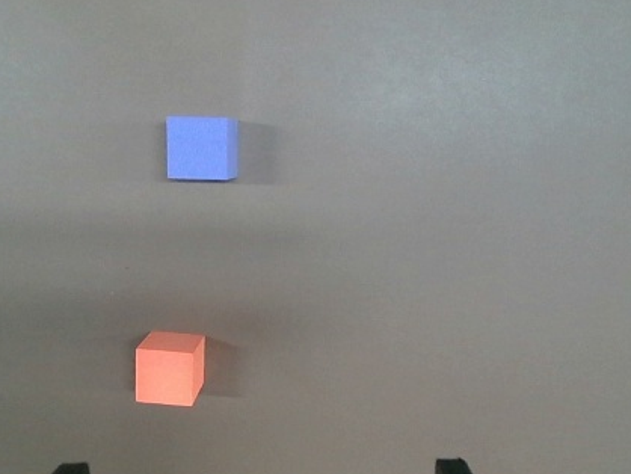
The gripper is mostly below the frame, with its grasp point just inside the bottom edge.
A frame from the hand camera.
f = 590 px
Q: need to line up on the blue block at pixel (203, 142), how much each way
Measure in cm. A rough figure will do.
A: Left: 8cm, up: 12cm
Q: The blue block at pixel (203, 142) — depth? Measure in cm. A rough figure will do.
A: Approx. 56cm
